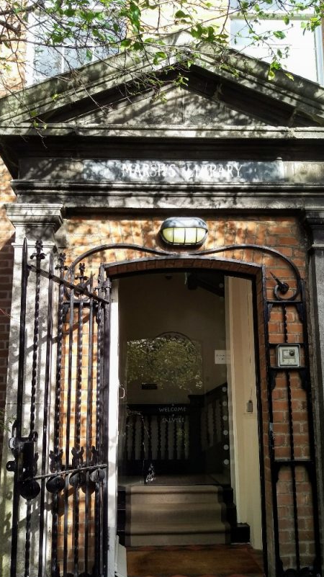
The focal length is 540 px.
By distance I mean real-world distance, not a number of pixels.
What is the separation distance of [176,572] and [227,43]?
14.4 ft

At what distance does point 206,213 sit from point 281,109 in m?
1.07

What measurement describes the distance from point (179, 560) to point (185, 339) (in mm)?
5140

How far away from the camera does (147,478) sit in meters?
7.04

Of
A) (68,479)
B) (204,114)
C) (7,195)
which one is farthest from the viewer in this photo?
(7,195)

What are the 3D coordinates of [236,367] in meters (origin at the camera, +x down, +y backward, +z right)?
(0.92, -6.20, 0.87)

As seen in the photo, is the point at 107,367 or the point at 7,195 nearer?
the point at 107,367

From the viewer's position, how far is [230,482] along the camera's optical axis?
6.31m

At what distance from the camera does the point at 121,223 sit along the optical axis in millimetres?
4453

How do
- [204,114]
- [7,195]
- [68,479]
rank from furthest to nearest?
1. [7,195]
2. [204,114]
3. [68,479]

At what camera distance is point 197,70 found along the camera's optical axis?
4481mm

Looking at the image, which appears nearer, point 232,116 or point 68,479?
point 68,479

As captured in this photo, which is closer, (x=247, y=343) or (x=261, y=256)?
(x=261, y=256)

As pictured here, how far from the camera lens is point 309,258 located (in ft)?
14.5

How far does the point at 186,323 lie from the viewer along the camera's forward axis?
9802 mm

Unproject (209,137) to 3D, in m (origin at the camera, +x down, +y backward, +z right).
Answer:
(-1.22, -4.37, 0.38)

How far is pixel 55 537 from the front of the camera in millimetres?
3614

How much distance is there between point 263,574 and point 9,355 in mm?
2777

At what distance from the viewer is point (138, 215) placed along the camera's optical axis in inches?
176

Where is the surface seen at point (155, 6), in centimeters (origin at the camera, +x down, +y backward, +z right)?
(-193, -374, -4)

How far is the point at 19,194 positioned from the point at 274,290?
2206mm

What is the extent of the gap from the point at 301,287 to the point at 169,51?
2.17 meters

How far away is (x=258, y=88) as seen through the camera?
4424mm
